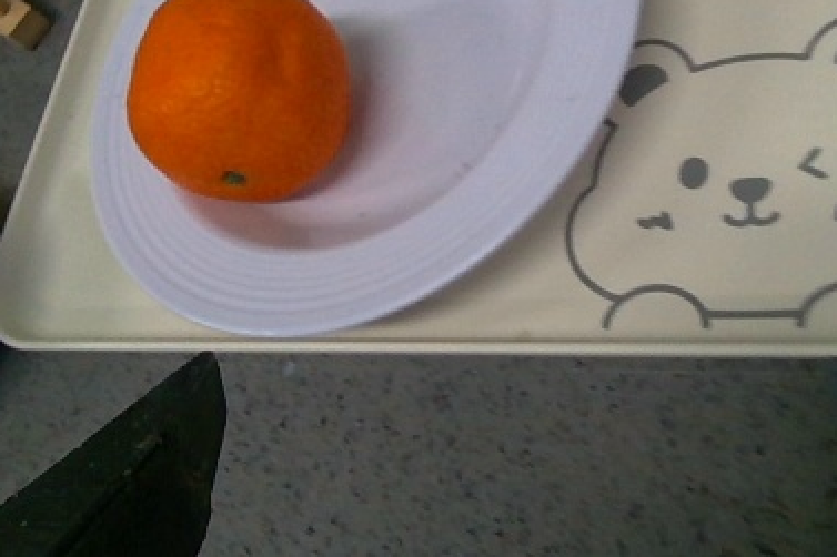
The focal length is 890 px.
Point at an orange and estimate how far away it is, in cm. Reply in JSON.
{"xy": [240, 85], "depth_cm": 27.9}
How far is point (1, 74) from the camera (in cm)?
45.3
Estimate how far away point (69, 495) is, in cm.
7.5
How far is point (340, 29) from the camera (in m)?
0.364
